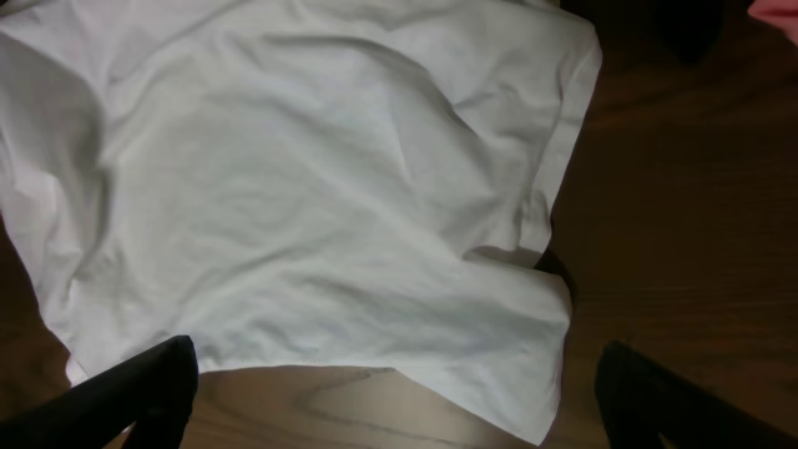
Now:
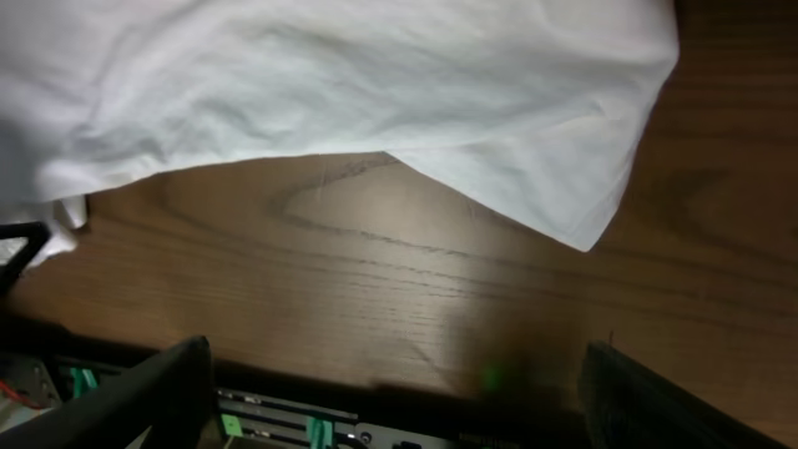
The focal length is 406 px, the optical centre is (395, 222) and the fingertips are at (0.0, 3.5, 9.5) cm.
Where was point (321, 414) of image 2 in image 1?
out of view
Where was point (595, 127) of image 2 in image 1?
[526, 361]
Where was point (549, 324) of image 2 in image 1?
out of view
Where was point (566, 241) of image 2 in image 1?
[522, 437]
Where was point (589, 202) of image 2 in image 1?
[532, 410]
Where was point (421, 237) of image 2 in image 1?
[414, 428]
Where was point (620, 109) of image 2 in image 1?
[538, 352]
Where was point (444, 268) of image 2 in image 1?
out of view
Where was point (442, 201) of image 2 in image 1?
[427, 400]
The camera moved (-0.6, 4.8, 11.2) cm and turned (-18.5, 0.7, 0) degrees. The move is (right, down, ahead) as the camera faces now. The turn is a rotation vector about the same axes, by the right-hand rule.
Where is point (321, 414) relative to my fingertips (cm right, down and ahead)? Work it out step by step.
In image 1: out of view, so can't triangulate
Depth by eye ≈ 32.3 cm
Right of the camera = (x - centre x) * depth / focal length = (321 - 395) * 32.3 / 406 = -5.9 cm
Down from the camera = (y - centre y) * depth / focal length = (414 - 222) * 32.3 / 406 = 15.3 cm
Offset = (right, down, depth) - fingertips = (-5.9, 15.3, 32.3) - (0.0, 3.5, 9.5) = (-5.9, 11.8, 22.8) cm
If I closed now, would that point be between the fingertips? no
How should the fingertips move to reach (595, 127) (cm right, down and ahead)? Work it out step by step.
In image 1: (526, 361)
Lens distortion: small
Without the rotation = (526, 361) rotated by (18.5, -0.7, 0) degrees = (514, 225)
Shift in y = 225 - 127 = 98 px
Pixels from centre = 225 - 222 = 3 px
Depth = (focal length * move down - pixels from centre * move ahead) / shift = (406 * 4.8 - 3 * 11.2) / 98 = (1948.8 - 33.6) / 98 = 1915.2 / 98 = 19.5 cm
Right of the camera = (x - centre x) * depth / focal length = (595 - 395) * 19.5 / 406 = 9.6 cm
Down from the camera = (y - centre y) * depth / focal length = (127 - 222) * 19.5 / 406 = -4.6 cm
Offset = (right, down, depth) - fingertips = (9.6, -4.6, 19.5) - (0.0, 3.5, 9.5) = (9.6, -8.1, 10.0) cm
If I closed now, would that point be between the fingertips? no
